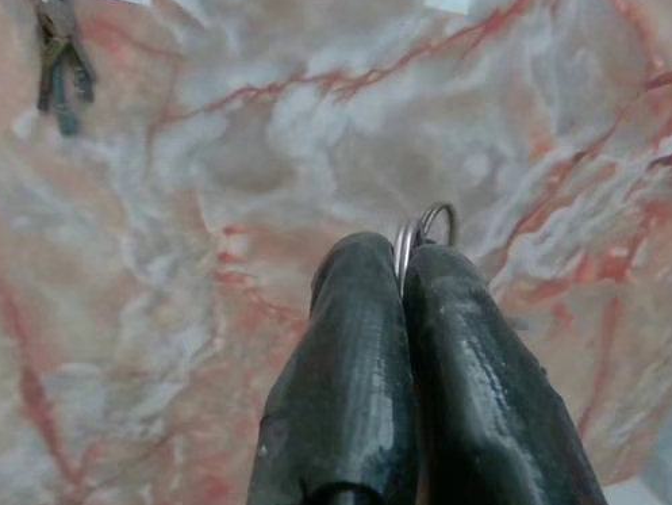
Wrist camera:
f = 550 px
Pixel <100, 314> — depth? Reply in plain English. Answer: The camera is 41.5 centimeters from pixel <100, 314>.
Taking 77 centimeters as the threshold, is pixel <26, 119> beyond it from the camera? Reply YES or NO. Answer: NO
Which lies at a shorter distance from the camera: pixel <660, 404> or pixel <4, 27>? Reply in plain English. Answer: The closer one is pixel <4, 27>.
